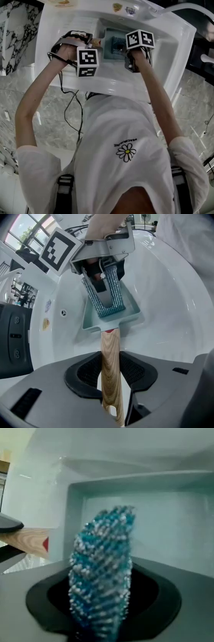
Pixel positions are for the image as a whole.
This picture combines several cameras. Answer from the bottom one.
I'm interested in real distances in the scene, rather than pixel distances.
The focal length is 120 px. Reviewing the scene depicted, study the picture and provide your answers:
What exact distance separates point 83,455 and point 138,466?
79 mm

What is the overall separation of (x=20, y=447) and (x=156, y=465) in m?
0.261

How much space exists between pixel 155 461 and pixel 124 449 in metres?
0.041

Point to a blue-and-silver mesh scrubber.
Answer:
(101, 563)

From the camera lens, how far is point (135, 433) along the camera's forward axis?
0.254ft

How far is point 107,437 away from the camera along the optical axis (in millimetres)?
90

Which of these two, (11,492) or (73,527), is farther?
(11,492)

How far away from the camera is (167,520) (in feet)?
0.407

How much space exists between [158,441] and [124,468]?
0.067 meters

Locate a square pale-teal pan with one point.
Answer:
[199,517]

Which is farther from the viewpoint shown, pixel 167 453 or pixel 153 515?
pixel 153 515

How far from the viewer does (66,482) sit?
6.49 inches

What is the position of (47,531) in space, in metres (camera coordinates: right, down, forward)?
(-0.076, -0.001, 0.141)

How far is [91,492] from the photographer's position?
0.147m

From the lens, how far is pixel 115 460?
0.433 ft

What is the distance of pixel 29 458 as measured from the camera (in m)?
0.162

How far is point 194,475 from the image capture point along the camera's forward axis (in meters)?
0.084

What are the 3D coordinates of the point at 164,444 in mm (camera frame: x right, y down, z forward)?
(58, -84, 82)

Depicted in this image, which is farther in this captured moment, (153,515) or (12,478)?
(12,478)
